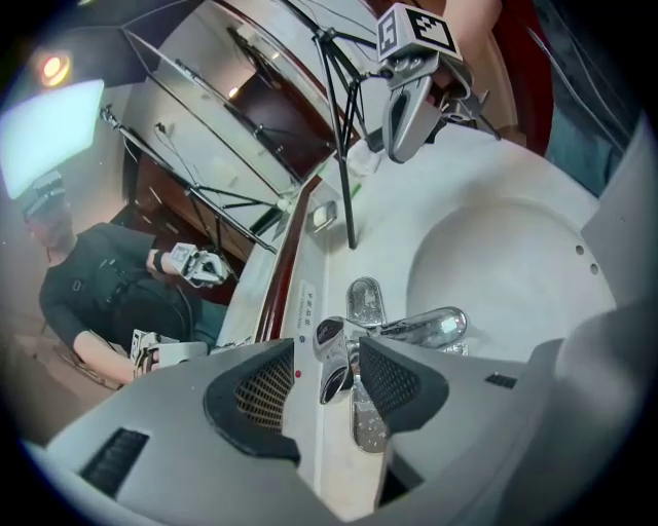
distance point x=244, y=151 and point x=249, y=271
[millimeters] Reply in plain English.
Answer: Measured point to point, point x=244, y=151 and point x=249, y=271 are 608mm apart.
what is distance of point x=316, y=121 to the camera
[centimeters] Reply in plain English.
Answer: Point x=316, y=121 lies at roughly 57.1cm from the camera.
